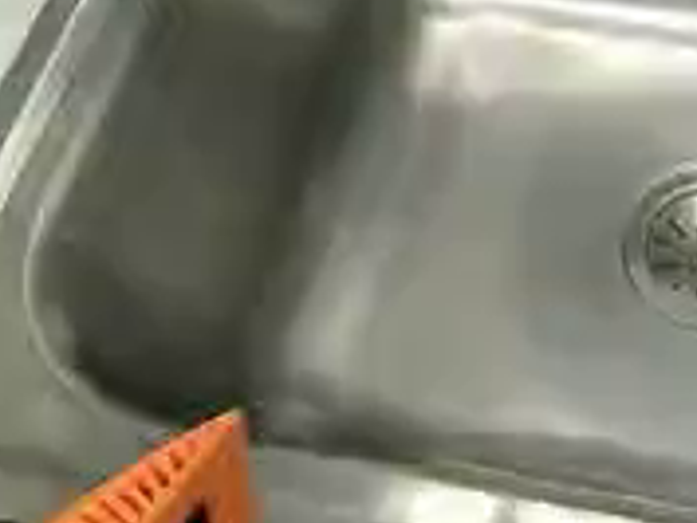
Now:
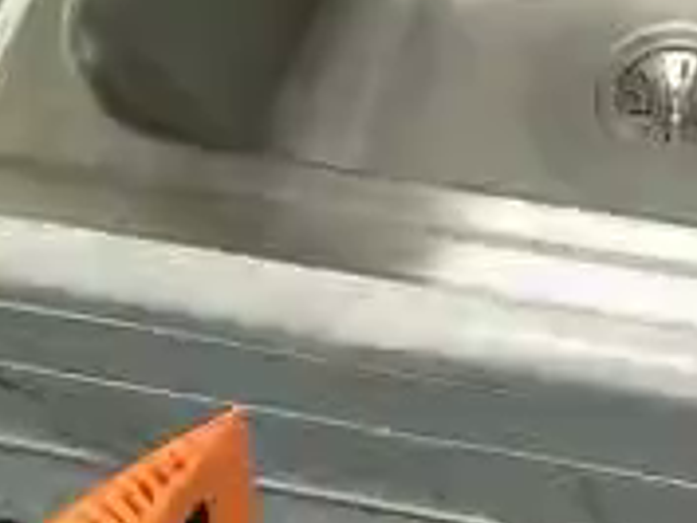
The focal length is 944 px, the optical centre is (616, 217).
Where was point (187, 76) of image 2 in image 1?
[171, 285]
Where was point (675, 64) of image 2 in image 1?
out of view
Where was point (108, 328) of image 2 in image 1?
out of view
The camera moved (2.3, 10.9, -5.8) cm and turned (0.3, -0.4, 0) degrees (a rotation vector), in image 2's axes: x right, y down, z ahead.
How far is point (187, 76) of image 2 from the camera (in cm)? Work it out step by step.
Match in image 1: (171, 285)
Lens distortion: small
With the camera's turn undone = (171, 285) rotated by (-0.3, 0.4, 0) degrees = (179, 290)
Parallax in y = 290 - 76 = 214 px
Pixels from centre = 290 - 217 = 73 px
Depth = (focal length * move down - pixels from centre * move ahead) / parallax = (944 * 10.9 - 73 * (-5.8)) / 214 = (10289.6 - (-423.4)) / 214 = 10713 / 214 = 50.1 cm
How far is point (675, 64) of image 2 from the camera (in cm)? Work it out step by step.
Match in image 1: out of view, so can't triangulate
Depth by eye ~ 67.2 cm
